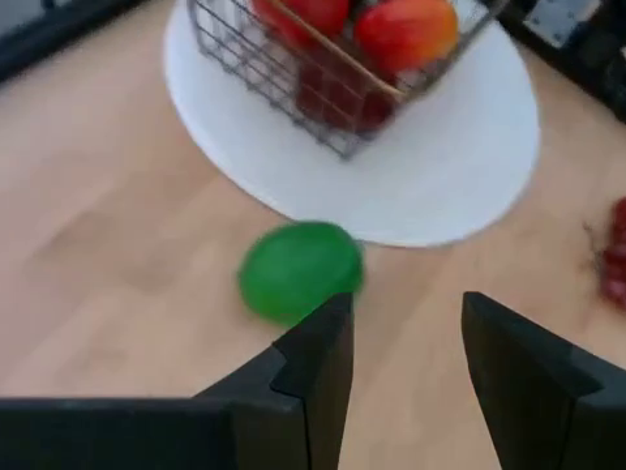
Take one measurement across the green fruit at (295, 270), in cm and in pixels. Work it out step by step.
Actual span ≈ 7.8 cm
Opposite edges: (244, 298), (352, 240)
Span in pixels = √((352 - 244)² + (298 - 240)²) = 123 px
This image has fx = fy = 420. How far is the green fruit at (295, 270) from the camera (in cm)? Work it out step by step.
Distance from the camera = focal length × actual span / span in pixels = 420 × 7.8 / 123 = 26.6 cm
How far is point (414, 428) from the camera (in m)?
0.298
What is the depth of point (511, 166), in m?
0.415
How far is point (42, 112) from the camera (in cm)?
30.9
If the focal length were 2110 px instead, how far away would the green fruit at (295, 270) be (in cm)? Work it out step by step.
Distance from the camera = focal length × actual span / span in pixels = 2110 × 7.8 / 123 = 133.8 cm
